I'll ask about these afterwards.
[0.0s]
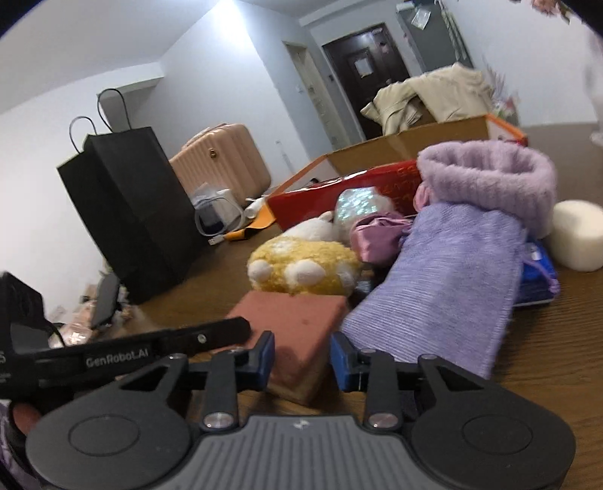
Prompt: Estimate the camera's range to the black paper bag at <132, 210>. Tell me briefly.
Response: Close to 401 mm.

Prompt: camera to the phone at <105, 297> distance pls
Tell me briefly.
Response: Roughly 452 mm from the viewpoint.

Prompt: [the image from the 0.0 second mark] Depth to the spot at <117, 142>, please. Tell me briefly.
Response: About 404 mm.

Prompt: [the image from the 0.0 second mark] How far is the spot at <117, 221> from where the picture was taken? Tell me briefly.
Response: Approximately 406 mm.

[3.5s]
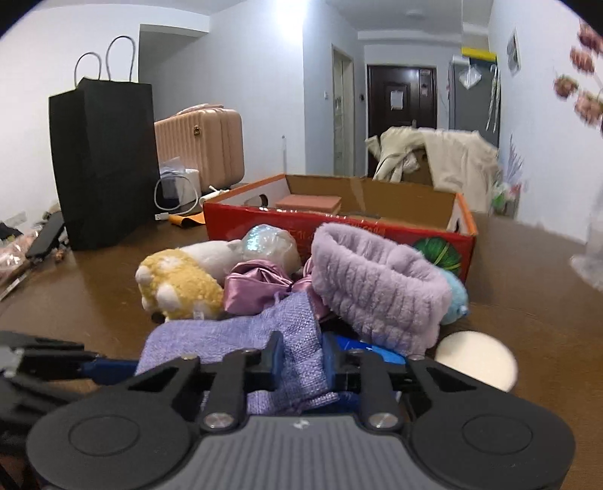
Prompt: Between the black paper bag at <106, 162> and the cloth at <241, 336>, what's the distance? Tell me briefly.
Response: ~463 mm

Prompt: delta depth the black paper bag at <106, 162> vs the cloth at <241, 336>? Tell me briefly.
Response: 233 mm more distance.

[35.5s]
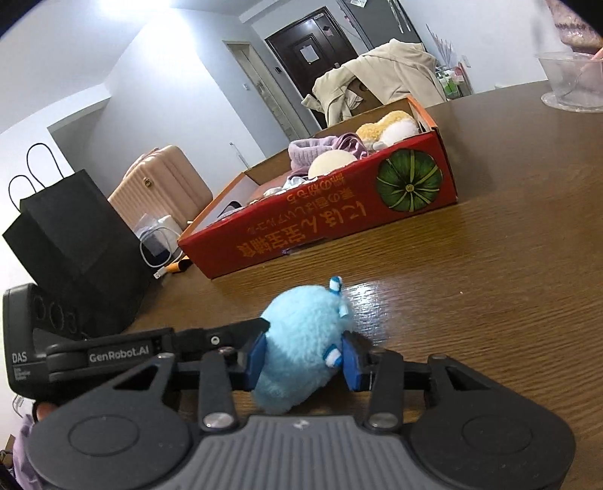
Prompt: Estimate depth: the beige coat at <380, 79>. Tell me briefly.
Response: About 866 mm.

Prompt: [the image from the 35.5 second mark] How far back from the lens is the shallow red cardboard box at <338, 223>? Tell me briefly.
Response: It's about 262 mm away.

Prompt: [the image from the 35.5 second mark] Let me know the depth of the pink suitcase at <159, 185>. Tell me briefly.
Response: Estimated at 611 mm.

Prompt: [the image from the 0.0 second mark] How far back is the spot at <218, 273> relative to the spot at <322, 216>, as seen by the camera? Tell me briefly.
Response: 130 mm more distance.

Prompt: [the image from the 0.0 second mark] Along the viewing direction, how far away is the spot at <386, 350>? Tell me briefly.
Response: 132 mm from the camera.

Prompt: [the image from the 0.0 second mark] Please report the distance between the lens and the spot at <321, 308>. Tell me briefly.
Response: About 187 mm from the camera.

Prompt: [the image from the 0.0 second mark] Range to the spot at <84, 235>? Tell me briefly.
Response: That's 1998 mm.

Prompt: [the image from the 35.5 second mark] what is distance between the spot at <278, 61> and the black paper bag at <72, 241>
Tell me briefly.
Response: Somewhere around 4777 mm.

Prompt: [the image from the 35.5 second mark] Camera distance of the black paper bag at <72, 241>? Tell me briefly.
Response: The camera is 384 mm from the black paper bag at <72, 241>.

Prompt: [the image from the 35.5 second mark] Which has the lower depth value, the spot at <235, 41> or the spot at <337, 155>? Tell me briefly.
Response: Going with the spot at <337, 155>.

